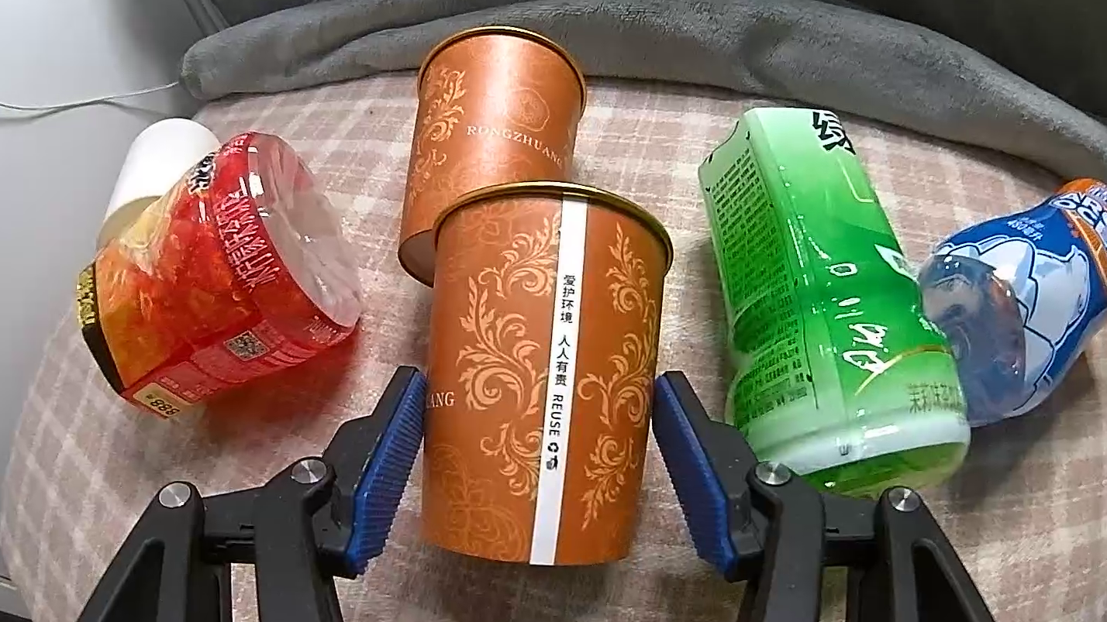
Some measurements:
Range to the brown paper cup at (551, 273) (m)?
0.104 m
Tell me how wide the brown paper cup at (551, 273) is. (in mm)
53 mm
